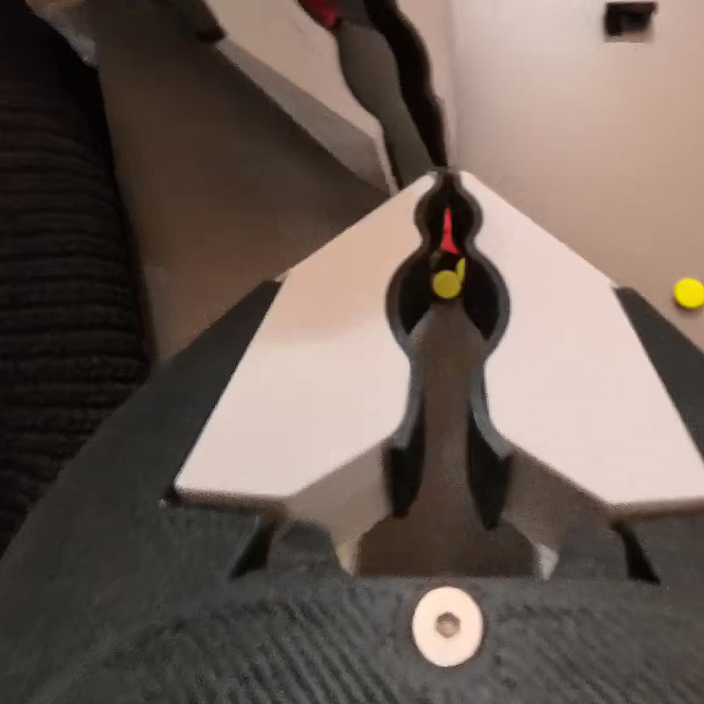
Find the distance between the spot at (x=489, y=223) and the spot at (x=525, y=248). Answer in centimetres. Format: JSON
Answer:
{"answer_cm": 1.1}
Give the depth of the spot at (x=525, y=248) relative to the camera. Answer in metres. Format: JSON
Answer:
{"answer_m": 0.098}
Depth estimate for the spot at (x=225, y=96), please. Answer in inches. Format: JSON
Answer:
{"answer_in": 7.8}
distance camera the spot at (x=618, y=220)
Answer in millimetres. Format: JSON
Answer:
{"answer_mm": 158}
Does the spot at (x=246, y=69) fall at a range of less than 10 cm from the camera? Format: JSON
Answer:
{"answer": false}
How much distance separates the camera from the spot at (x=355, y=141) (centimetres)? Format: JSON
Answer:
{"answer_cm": 14.5}
